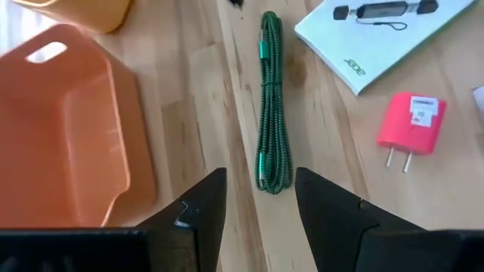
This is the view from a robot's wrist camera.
### Is the claim 'the pink charger is not on the right side of the photo' correct?
No

### On which side should I place a label so it sits over the pink charger, left or right?
Right

